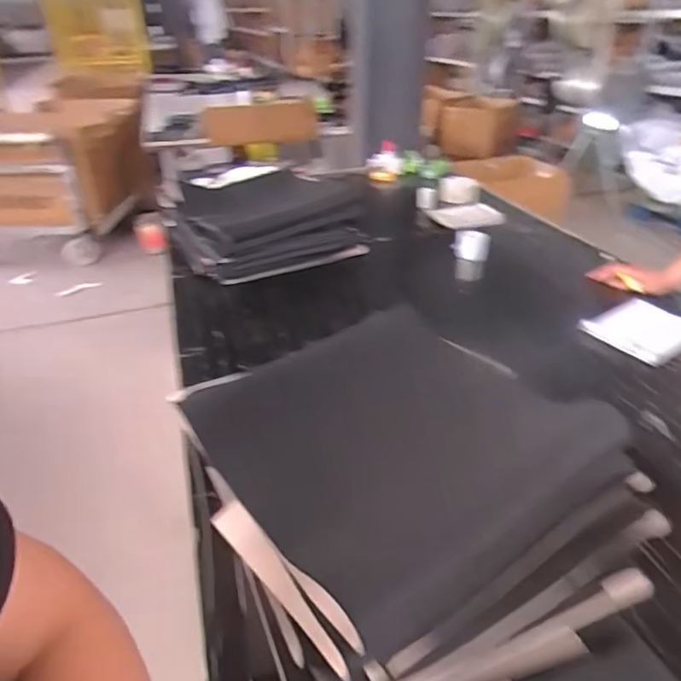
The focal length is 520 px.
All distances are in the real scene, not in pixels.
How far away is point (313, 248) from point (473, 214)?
0.669 m

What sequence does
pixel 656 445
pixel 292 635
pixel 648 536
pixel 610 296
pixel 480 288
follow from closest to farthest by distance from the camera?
1. pixel 292 635
2. pixel 648 536
3. pixel 656 445
4. pixel 610 296
5. pixel 480 288

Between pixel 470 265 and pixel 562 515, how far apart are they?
0.980 m

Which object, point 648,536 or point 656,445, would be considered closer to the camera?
point 648,536

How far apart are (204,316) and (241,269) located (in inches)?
9.07

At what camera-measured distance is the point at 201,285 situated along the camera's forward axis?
134.1 cm

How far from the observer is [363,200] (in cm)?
145.0

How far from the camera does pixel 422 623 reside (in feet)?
1.586

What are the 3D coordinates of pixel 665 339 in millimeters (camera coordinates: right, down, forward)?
(676, -3, 1074)

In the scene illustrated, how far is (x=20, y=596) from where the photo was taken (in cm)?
30.9

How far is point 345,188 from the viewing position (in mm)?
1543

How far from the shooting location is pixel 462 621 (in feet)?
1.639

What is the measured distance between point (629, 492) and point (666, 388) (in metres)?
0.451

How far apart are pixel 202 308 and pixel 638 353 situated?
0.955 metres

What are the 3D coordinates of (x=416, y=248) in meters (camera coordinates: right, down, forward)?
(0.222, -0.266, 1.497)

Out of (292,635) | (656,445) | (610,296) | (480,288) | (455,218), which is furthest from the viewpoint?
(455,218)

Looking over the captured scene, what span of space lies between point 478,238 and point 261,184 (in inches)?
27.36

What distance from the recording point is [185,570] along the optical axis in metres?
1.642

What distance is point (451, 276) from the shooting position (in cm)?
144.9

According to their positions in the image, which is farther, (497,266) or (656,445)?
(497,266)

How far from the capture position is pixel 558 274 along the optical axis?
1.376 meters

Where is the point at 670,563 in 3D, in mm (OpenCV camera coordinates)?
(418, 282, 653)

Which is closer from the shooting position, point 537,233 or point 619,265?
point 619,265
